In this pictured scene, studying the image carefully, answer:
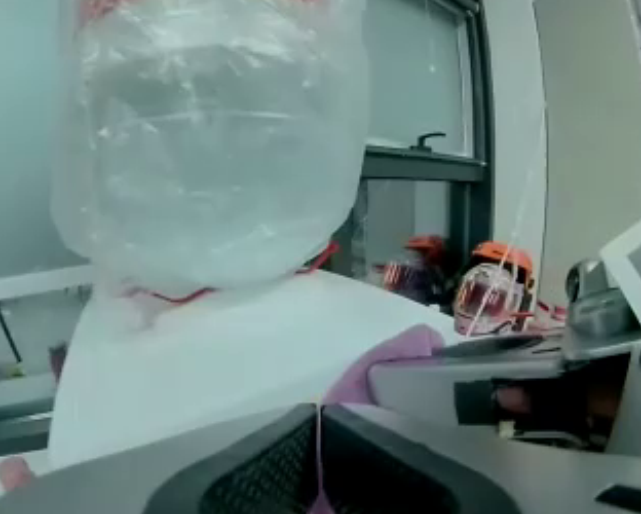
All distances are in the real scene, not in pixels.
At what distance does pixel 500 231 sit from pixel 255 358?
4.780ft

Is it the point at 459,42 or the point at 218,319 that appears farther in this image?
the point at 459,42

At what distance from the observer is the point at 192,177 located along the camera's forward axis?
0.156m

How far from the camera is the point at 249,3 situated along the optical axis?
14.6 cm

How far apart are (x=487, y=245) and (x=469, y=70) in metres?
0.820

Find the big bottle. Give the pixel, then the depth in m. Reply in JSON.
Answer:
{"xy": [208, 38], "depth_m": 0.142}

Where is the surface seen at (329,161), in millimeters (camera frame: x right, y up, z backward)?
(7, 67, -212)

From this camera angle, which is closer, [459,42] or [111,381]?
[111,381]

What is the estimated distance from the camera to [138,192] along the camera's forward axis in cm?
15.0

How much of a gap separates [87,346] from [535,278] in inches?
58.92

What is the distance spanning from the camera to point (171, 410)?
0.449ft

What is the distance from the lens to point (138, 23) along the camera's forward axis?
133 mm

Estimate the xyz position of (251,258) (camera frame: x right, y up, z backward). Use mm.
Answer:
(-46, -1, -202)

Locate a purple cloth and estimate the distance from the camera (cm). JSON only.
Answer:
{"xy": [397, 344], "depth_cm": 17.0}

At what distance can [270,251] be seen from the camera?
0.688 ft

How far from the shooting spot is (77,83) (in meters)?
0.142

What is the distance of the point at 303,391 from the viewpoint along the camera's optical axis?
0.165 m

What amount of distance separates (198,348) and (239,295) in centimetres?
6.3

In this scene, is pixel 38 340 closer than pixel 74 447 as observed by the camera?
No

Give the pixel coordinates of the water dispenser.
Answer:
(212, 122)
